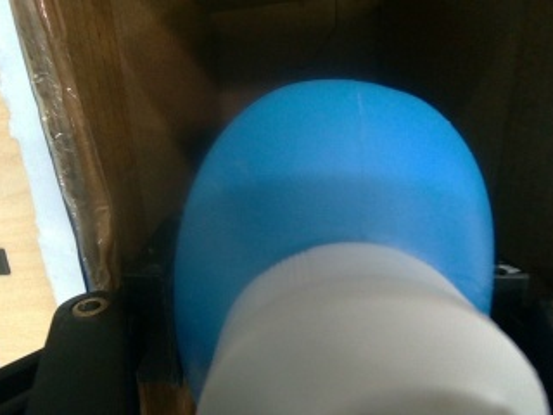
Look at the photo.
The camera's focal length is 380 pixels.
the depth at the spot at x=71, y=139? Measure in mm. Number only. 62
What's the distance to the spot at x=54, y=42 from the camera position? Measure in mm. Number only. 60
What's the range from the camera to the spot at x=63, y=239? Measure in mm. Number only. 261
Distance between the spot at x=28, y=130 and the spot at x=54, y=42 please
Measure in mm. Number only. 218
